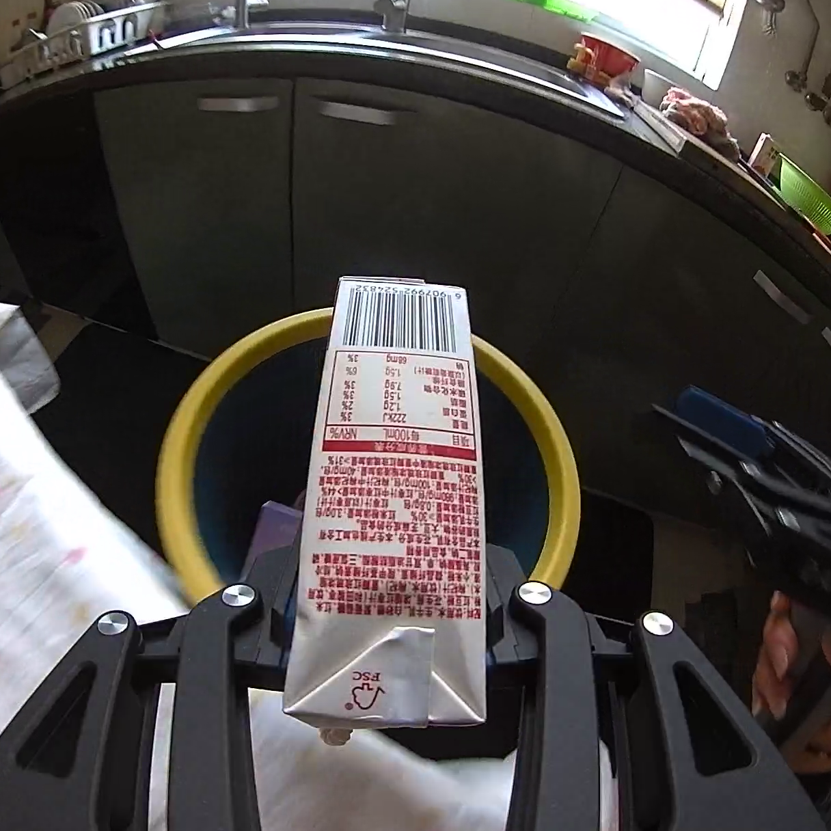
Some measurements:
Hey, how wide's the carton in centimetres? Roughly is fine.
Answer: 4
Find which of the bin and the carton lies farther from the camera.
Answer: bin
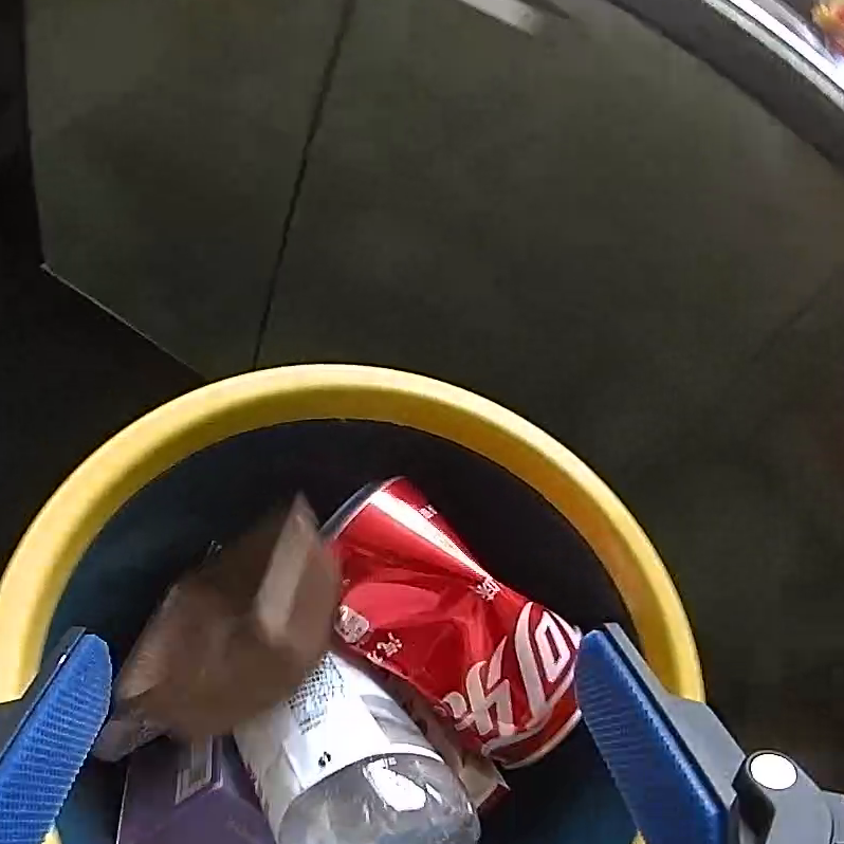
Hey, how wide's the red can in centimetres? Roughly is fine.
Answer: 5
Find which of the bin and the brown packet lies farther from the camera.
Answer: bin
